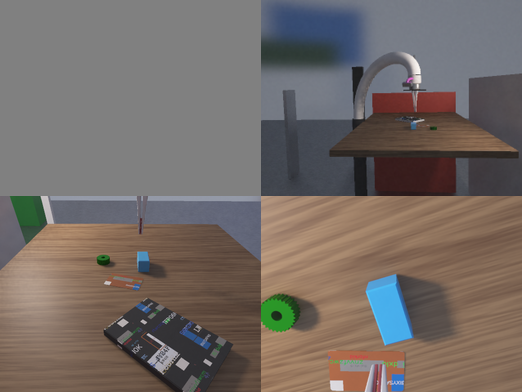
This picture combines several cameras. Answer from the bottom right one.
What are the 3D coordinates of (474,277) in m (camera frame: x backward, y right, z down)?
(-0.252, 0.083, -0.017)

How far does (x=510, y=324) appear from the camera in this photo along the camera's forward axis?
26.8 centimetres

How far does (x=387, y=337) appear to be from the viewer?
237 mm

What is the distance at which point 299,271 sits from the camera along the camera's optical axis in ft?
0.823

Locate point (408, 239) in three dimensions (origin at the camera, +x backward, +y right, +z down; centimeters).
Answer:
(-24.0, 1.6, -5.2)

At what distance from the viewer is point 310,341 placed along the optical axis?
27.6 centimetres

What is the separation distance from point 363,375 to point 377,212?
180mm

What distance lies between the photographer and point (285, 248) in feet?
0.798

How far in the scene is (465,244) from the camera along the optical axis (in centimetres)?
24.1

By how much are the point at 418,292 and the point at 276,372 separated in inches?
7.37

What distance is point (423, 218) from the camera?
0.767ft

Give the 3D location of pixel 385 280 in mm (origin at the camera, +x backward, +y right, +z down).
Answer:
(-237, -5, -13)

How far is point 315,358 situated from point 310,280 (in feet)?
0.300

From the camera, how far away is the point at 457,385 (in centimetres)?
29.4

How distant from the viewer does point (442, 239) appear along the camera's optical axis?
24.0 cm

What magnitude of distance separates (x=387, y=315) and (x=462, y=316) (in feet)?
0.288
